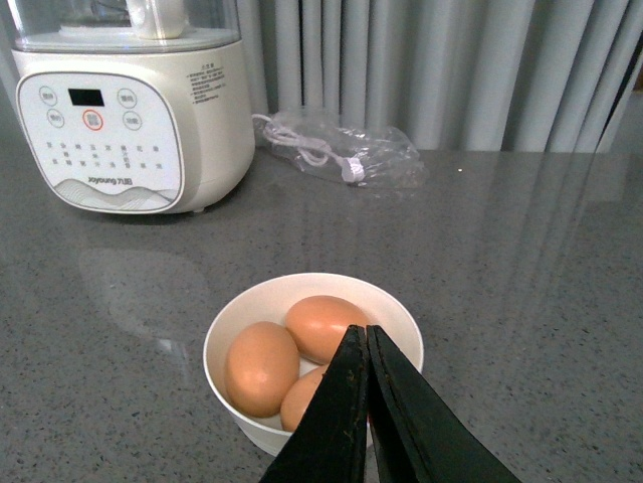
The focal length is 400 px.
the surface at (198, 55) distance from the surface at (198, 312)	221 mm
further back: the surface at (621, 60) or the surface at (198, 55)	the surface at (621, 60)
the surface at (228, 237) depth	397 mm
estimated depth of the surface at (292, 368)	212 mm
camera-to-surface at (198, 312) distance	303 mm
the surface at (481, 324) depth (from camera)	291 mm
